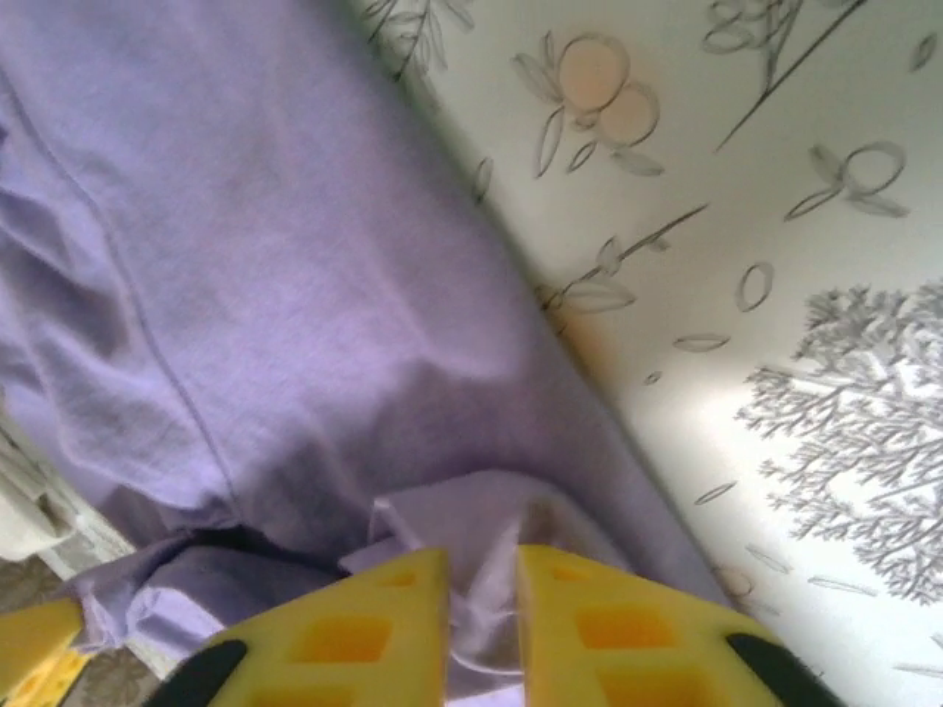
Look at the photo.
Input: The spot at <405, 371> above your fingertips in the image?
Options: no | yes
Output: yes
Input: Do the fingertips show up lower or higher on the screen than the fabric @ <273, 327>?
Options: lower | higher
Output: lower
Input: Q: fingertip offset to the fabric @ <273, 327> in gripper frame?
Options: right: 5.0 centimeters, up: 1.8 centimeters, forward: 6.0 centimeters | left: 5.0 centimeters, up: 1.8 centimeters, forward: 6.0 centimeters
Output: left: 5.0 centimeters, up: 1.8 centimeters, forward: 6.0 centimeters
